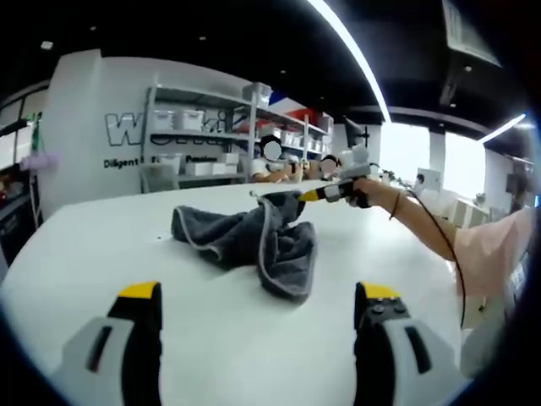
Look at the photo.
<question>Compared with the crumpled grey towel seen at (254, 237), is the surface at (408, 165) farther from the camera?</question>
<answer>Yes</answer>
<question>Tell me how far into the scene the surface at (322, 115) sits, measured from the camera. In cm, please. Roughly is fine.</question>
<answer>About 485 centimetres</answer>
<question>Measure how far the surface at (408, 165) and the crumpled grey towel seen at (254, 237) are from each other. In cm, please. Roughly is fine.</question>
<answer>About 623 centimetres</answer>
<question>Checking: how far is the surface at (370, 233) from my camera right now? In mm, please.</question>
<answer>About 458 millimetres</answer>
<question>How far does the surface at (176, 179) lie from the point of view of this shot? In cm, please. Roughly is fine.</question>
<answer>About 121 centimetres</answer>
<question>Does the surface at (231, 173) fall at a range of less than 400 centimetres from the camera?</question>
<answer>Yes</answer>
